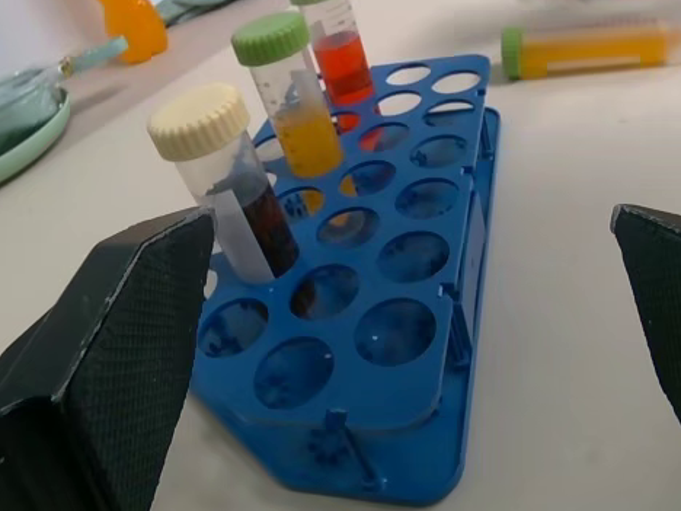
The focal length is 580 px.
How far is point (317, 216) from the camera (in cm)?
24.9
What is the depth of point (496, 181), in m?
0.319
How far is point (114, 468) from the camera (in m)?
0.063
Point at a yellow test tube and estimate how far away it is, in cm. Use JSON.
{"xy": [540, 53], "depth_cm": 38.9}
